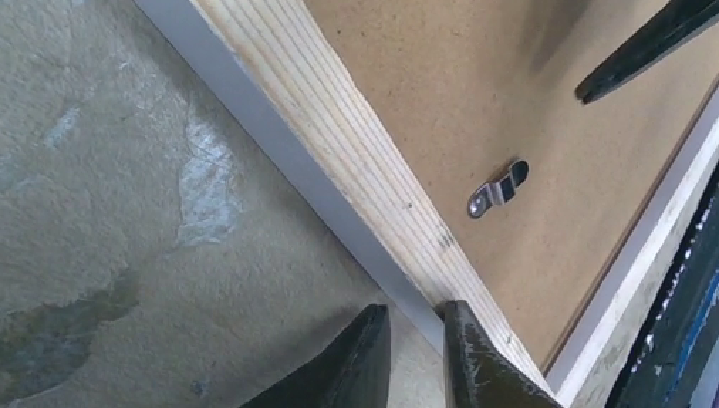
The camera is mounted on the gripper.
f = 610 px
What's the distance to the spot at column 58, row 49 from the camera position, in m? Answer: 0.098 metres.
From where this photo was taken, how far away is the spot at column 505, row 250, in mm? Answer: 175 millimetres.
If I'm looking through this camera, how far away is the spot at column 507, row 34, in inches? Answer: 6.0 inches.
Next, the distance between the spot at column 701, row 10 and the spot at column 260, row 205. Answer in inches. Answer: 3.9 inches.
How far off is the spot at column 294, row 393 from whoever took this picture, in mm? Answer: 90 millimetres.
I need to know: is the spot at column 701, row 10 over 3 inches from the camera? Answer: Yes.
